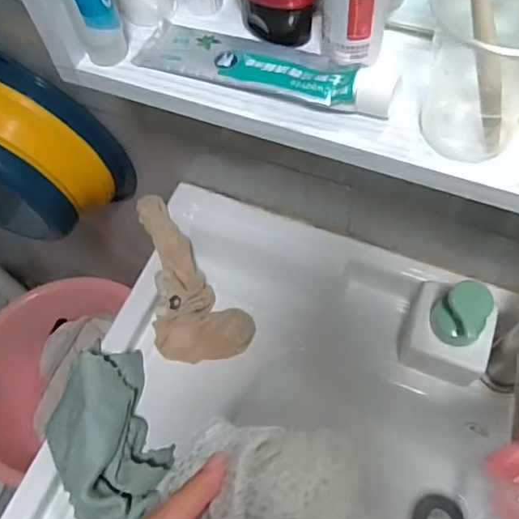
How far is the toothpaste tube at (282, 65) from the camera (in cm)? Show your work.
Endpoints: (140, 47), (395, 93)
Actual size ≈ 15.8 cm
Size in the image = √((395 - 140)² + (93 - 47)²) = 259 px
Focal length ≈ 560 px
Distance = focal length · actual size / size in the image = 560 · 15.8 / 259 = 34.2 cm
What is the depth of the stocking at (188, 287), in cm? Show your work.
Endpoints: (137, 205), (246, 350)
Actual size ≈ 20.5 cm
Size in the image = √((246 - 137)² + (350 - 205)²) = 181 px
Distance = focal length · actual size / size in the image = 560 · 20.5 / 181 = 63.4 cm
